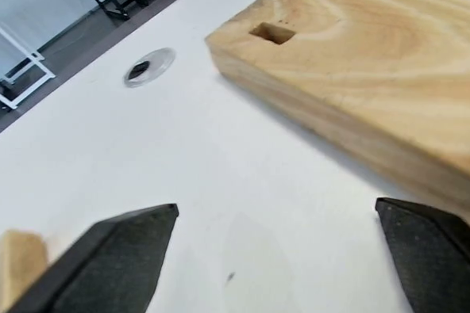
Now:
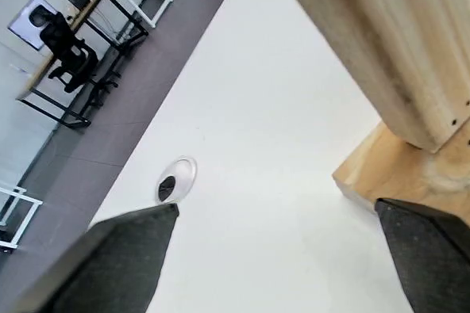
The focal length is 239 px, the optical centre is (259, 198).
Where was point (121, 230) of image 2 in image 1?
on the gripper
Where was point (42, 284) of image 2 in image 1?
on the gripper
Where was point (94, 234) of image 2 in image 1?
on the gripper
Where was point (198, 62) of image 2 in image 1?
out of view
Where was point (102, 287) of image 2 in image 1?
on the gripper
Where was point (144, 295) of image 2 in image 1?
on the gripper
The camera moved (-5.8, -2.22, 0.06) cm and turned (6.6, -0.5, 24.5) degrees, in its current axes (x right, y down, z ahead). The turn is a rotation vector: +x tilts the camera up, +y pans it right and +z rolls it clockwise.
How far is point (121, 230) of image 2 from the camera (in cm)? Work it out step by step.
Same point in image 1: it moves with the camera, so can't triangulate
Estimated depth: about 6.5 cm
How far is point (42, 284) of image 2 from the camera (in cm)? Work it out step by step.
Same point in image 1: it moves with the camera, so can't triangulate
Estimated depth: about 4.8 cm
